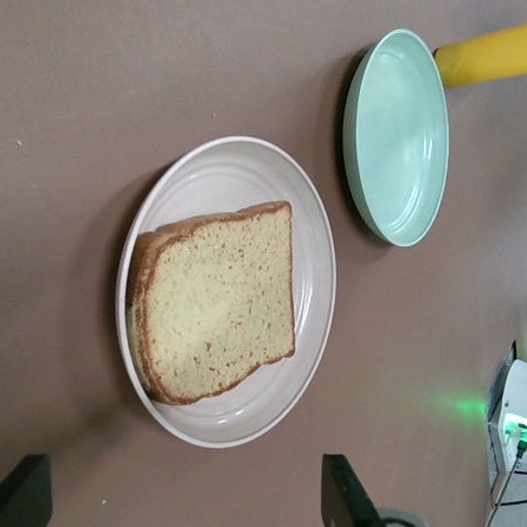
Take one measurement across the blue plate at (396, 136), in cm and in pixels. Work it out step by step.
True size ≈ 19.4 cm
Edges: (396, 31), (396, 244)
Size in the image = 244 − 31 = 213 px
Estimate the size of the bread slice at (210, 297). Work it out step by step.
True size ≈ 11.0 cm
Edges: (208, 216), (213, 395)
Size in the image = √((213 − 208)² + (395 − 216)²) = 179 px
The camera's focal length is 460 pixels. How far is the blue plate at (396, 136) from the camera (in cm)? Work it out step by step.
Distance from the camera = focal length × true size ÷ size in the image = 460 × 19.4 ÷ 213 = 41.9 cm
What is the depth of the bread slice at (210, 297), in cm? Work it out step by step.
Distance from the camera = focal length × true size ÷ size in the image = 460 × 11.0 ÷ 179 = 28.3 cm
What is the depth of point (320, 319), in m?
0.372
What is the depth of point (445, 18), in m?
0.538
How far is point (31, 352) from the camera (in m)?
0.227
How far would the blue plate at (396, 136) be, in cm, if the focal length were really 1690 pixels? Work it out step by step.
Distance from the camera = focal length × true size ÷ size in the image = 1690 × 19.4 ÷ 213 = 153.9 cm
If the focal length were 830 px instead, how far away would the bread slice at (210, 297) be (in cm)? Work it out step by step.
Distance from the camera = focal length × true size ÷ size in the image = 830 × 11.0 ÷ 179 = 51.0 cm
